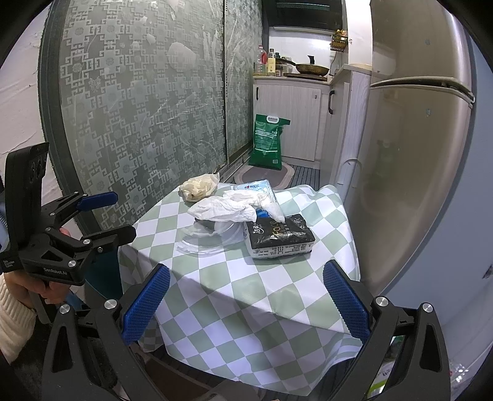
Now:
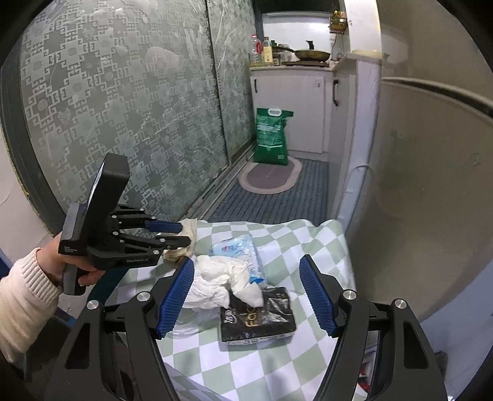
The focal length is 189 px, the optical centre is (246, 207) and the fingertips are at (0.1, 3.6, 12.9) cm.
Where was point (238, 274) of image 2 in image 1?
[263, 196]
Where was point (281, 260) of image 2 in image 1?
[293, 201]
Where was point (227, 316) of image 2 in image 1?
[255, 228]
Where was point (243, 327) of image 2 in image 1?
[270, 235]
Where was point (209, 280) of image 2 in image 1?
[238, 201]
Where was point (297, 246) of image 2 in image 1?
[304, 194]
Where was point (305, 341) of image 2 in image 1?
[322, 256]
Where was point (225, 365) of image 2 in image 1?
[254, 274]
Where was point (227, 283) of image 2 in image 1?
[253, 205]
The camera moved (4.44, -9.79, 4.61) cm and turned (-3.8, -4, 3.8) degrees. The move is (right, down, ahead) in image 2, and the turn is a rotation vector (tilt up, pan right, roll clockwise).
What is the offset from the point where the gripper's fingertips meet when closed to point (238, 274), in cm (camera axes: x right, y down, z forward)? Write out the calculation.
In image 1: (263, 196)
Lens distortion: small
Corrected for the turn = (263, 196) rotated by (3.8, 4, -3.8) degrees = (275, 182)
Disparity in y = 182 - 274 = -92 px
Pixels from centre = 182 - 207 = -25 px
Depth = (focal length * move down - pixels from centre * move ahead) / disparity = (189 * (-9.79) - (-25) * 4.61) / (-92) = (-1850.31 - (-115.25)) / (-92) = -1735.06 / (-92) = 18.9 cm
Right of the camera ≈ -0.8 cm
Down from the camera ≈ 6.9 cm
From the fingertips = (right, down, depth) - fingertips = (-0.8, 6.9, 18.9) - (0.1, 3.6, 12.9) = (-0.9, 3.3, 6.0) cm
Between the fingers? no
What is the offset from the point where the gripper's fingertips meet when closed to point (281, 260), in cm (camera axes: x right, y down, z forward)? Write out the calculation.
In image 1: (293, 201)
Lens distortion: small
Corrected for the turn = (293, 201) rotated by (3.8, 4, -3.8) degrees = (307, 185)
Disparity in y = 185 - 260 = -75 px
Pixels from centre = 185 - 207 = -22 px
Depth = (focal length * move down - pixels from centre * move ahead) / disparity = (189 * (-9.79) - (-22) * 4.61) / (-75) = (-1850.31 - (-101.42)) / (-75) = -1748.89 / (-75) = 23.3 cm
Right of the camera ≈ 4.5 cm
Down from the camera ≈ 6.7 cm
From the fingertips = (right, down, depth) - fingertips = (4.5, 6.7, 23.3) - (0.1, 3.6, 12.9) = (4.4, 3.1, 10.4) cm
Between the fingers? no
